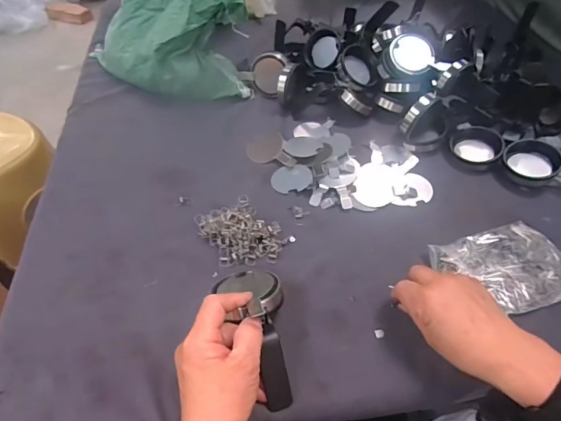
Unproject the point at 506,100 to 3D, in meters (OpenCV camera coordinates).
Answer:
(0.337, -0.164, 0.603)

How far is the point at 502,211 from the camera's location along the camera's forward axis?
1.733ft

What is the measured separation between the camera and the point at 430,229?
498mm

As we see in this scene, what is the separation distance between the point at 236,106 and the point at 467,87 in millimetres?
348

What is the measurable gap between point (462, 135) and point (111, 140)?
20.31 inches

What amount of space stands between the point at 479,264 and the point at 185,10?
52.8cm

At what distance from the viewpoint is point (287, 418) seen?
0.34 metres

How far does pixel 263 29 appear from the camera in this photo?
859mm

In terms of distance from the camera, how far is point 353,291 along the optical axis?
430mm

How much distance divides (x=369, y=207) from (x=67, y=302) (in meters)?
0.37

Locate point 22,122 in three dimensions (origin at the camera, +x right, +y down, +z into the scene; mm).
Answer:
(-625, -214, 945)

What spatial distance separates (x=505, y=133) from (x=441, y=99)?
0.12 meters

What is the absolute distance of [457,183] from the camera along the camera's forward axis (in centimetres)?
55.4

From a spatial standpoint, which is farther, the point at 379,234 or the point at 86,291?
the point at 379,234

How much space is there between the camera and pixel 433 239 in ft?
1.58

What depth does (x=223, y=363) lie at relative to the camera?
29.7 cm

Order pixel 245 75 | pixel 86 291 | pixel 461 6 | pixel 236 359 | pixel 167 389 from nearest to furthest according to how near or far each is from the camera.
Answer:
1. pixel 236 359
2. pixel 167 389
3. pixel 86 291
4. pixel 245 75
5. pixel 461 6

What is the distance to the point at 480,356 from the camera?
0.32 m

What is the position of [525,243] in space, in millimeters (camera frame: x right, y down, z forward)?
(281, 38, 462)

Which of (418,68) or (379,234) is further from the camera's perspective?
(418,68)

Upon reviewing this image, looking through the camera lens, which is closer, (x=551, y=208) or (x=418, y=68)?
(x=551, y=208)

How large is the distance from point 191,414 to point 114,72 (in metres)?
0.59

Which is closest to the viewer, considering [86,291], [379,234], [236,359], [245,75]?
[236,359]
